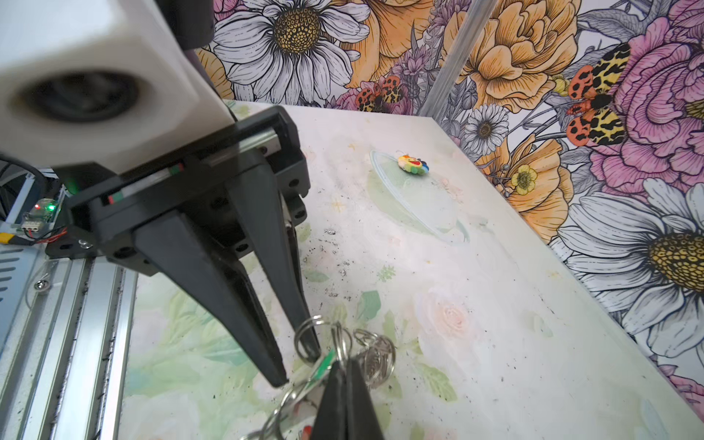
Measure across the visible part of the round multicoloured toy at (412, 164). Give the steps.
Real span ≈ 7.0 cm
Edges: (398, 160), (428, 169)
Span in the image = √((428 − 398)² + (169 − 160)²) = 31 px
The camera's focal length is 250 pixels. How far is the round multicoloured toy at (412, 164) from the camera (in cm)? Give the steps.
Distance = focal length × real span / span in the image = 250 × 7.0 / 31 = 56.5 cm
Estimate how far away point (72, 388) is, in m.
0.22
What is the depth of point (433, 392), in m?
0.29
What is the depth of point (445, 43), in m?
0.67
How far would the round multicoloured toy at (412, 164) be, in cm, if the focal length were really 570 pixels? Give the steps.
Distance = focal length × real span / span in the image = 570 × 7.0 / 31 = 128.7 cm
